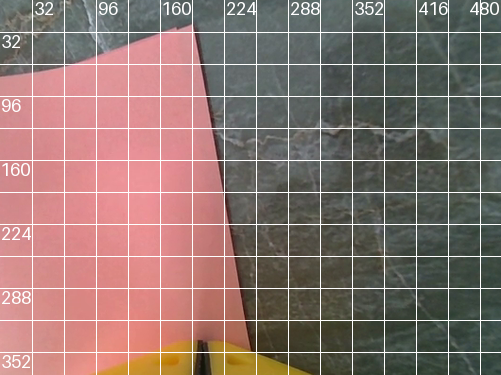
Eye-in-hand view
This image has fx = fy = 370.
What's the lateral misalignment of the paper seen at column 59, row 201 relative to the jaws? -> The horizontal offset in the image from the tool tip to the paper seen at column 59, row 201 is 3.8 cm left.
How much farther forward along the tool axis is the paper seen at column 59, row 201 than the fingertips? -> Measured along the approach axis, the fingertips are short of the paper seen at column 59, row 201 by 1.9 cm.
